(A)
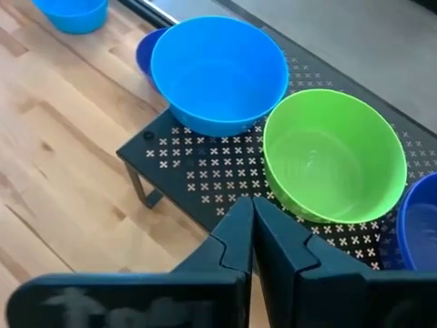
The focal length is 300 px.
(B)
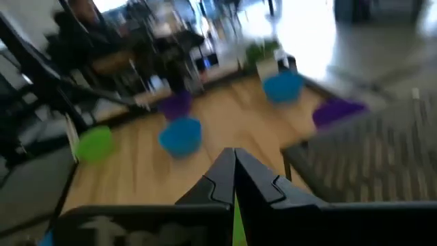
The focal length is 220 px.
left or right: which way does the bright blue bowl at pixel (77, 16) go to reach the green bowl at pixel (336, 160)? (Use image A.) right
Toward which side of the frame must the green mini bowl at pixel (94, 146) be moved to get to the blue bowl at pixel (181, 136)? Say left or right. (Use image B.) right
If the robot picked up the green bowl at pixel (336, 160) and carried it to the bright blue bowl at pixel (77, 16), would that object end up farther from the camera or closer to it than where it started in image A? farther
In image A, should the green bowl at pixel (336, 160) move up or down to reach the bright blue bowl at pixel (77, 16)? up
